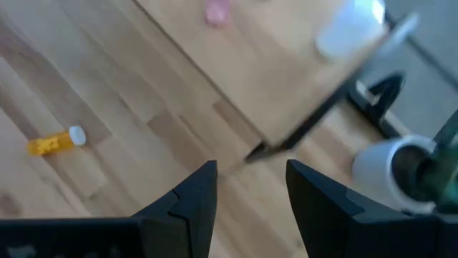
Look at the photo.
(1) For the white cap at [76, 133], what's the left/right correction for the gripper in cm?
Solution: 22.4 centimetres left
(2) The gripper tips — how far from the yellow bottle in cm?
Solution: about 32.2 centimetres
(3) Along the approach direction, how far is the white cap at [76, 133] past the fingertips in cm?
Solution: about 19.3 centimetres
